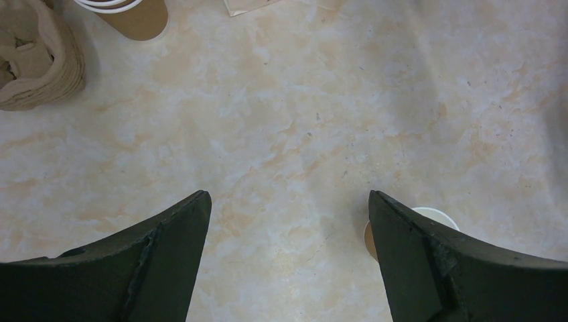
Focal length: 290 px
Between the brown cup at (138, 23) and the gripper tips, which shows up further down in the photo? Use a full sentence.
The gripper tips are further down in the photo.
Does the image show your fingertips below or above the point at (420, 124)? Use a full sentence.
The fingertips appear below the point at (420, 124) in the image.
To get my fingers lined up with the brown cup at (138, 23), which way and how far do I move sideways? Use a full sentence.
The lateral move that lines the hand up with the brown cup at (138, 23) is 0.165 m to the left.
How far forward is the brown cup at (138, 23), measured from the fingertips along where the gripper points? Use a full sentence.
The axial distance from the jaws to the brown cup at (138, 23) is 0.237 m.
